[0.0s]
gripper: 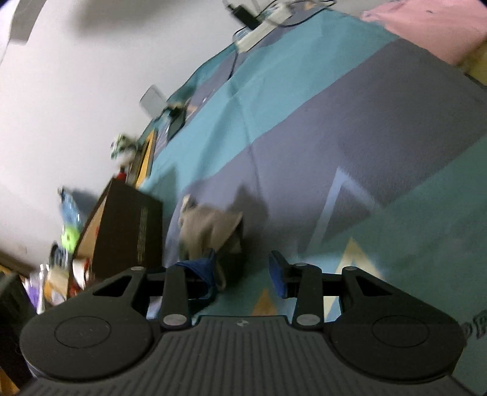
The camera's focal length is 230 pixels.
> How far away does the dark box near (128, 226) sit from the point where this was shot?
312mm
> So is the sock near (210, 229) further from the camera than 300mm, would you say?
no
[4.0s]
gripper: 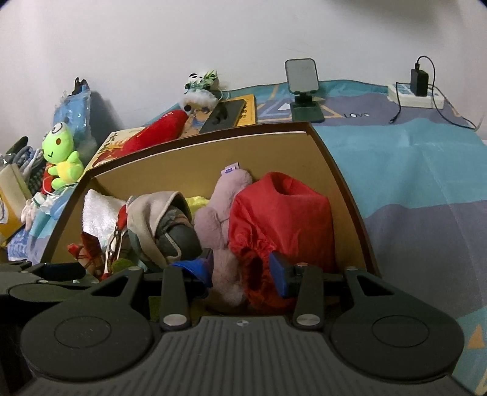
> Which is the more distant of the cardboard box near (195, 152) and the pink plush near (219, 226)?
the cardboard box
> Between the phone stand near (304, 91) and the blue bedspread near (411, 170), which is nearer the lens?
the blue bedspread
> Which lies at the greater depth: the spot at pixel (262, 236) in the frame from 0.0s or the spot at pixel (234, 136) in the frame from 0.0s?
the spot at pixel (234, 136) in the frame from 0.0s
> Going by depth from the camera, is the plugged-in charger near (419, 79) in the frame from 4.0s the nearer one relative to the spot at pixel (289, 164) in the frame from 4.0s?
no
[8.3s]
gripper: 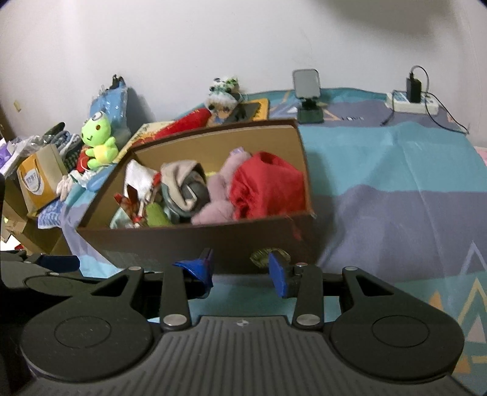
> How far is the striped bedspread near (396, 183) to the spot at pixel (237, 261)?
293mm
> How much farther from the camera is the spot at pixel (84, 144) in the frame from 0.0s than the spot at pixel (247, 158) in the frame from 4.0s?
382mm
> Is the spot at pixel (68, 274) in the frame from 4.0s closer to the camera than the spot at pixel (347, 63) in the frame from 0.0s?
yes
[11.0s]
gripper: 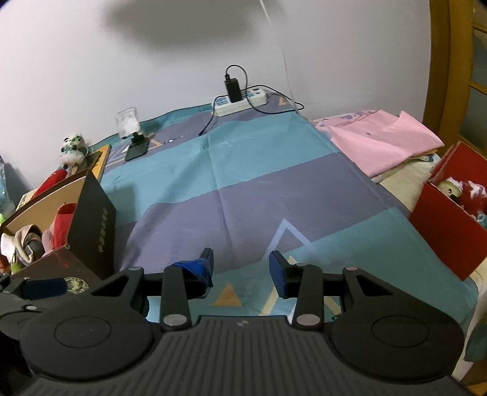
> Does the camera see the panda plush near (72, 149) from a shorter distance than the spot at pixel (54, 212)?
no
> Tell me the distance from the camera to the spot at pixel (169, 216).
362mm
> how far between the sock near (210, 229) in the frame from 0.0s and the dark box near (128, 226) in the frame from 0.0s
196mm
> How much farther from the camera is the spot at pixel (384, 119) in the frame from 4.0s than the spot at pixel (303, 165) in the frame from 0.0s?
192mm
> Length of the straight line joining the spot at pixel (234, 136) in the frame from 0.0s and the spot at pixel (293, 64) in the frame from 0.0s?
142mm
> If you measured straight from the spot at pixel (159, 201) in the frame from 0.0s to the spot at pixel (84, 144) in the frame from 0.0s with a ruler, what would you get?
532mm
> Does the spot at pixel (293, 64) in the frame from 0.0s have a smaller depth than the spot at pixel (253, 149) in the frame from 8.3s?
yes
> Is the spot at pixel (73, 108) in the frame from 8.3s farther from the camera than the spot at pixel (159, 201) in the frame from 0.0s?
yes
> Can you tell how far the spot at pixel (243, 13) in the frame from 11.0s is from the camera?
499mm
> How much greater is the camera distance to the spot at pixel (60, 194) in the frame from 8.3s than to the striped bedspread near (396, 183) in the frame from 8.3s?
260mm
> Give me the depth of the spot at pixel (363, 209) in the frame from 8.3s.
302mm
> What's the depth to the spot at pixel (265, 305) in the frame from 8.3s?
240mm
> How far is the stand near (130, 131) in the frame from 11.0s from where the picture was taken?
548mm
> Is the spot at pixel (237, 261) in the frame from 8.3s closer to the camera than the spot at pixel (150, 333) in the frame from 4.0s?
no
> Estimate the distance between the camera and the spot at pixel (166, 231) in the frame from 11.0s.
338mm
